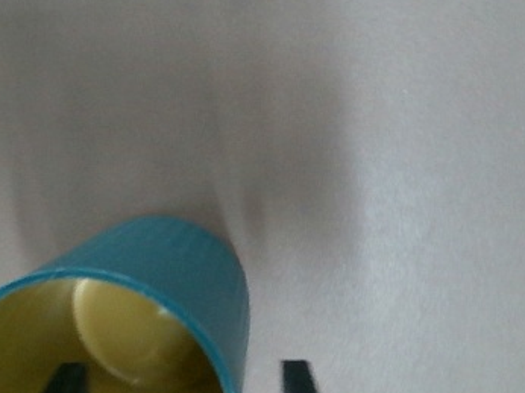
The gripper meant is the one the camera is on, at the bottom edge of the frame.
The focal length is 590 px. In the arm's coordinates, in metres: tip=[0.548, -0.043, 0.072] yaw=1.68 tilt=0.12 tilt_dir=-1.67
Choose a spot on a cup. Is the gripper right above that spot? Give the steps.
Cup: at (179, 287)
Spot straight below the gripper: (214, 307)
Error right in the image ≈ 0.001 m
Error up in the image ≈ 0.032 m
Image right, in the arm's axes = (cos(yaw), sin(yaw)) = (cos(1.68), sin(1.68)) = (-0.109, 0.994)
Image up, in the arm's axes = (-sin(yaw), cos(yaw)) = (-0.994, -0.109)
Move = error right × image right + error up × image up = 0.001 × (-0.109, 0.994) + 0.032 × (-0.994, -0.109) = (-0.032, -0.002) m
Target = tip + move = (0.548, -0.043) + (-0.032, -0.002) = (0.516, -0.045) m
Distance to move = √((-0.032)² + (-0.002)²) = 0.032 m
Lined up (within 0.02 m)? 0.032 ≥ 0.02, so no
